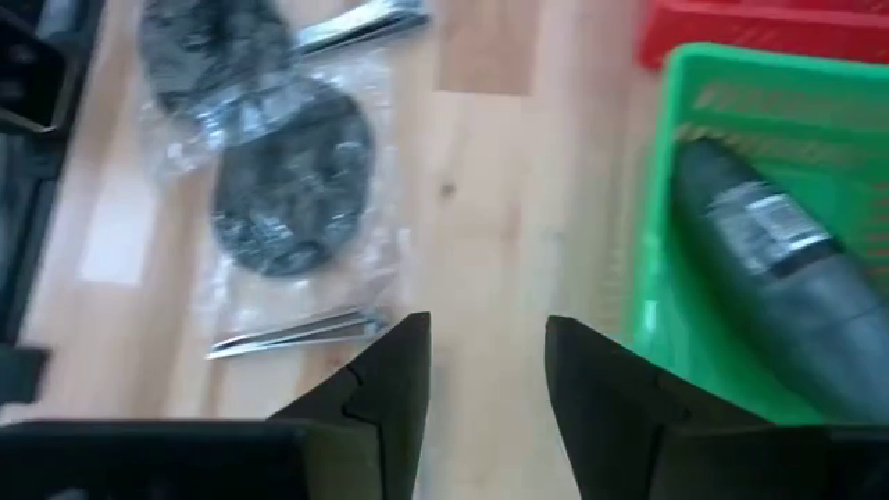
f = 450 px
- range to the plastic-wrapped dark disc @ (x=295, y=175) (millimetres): 207
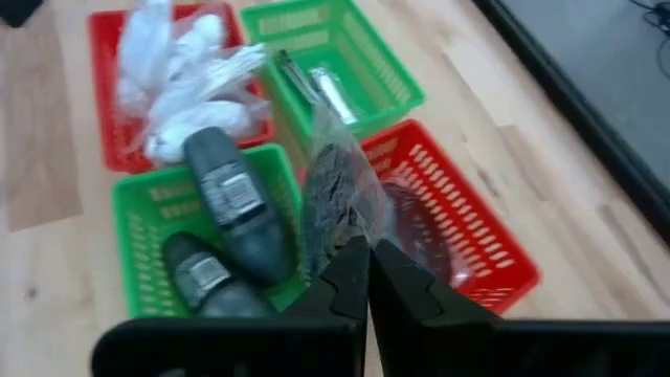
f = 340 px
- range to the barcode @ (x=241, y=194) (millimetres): 214
